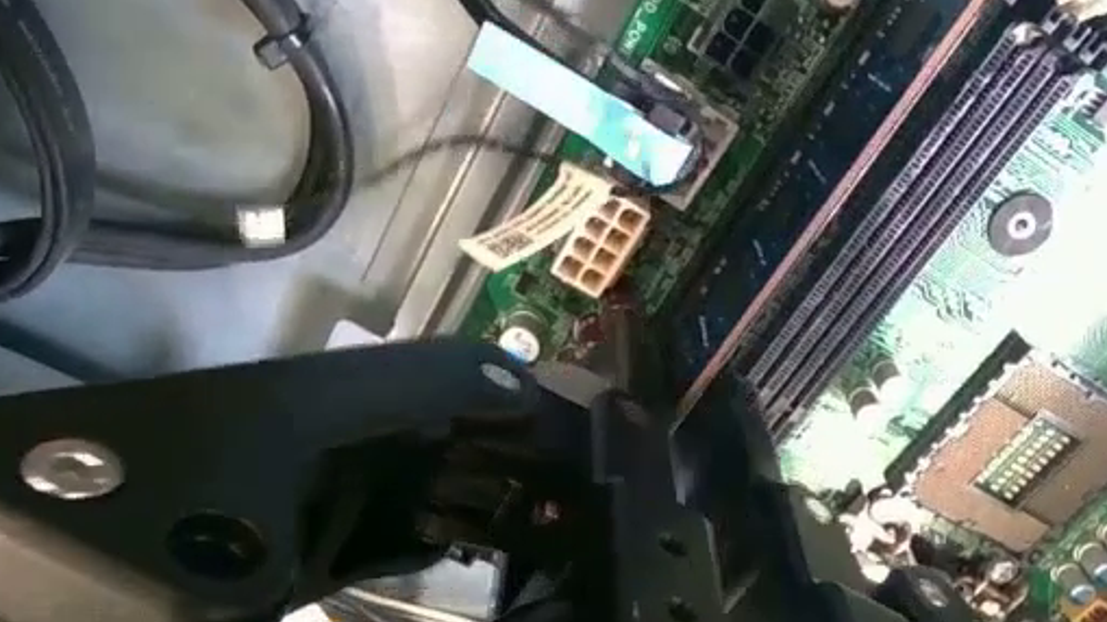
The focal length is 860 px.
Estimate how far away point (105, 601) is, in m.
0.061
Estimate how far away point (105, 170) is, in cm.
16.6
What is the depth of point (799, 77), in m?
0.143
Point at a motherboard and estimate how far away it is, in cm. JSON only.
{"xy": [1001, 229], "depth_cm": 15.8}
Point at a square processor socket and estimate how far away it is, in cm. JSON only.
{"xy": [1040, 444], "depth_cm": 18.2}
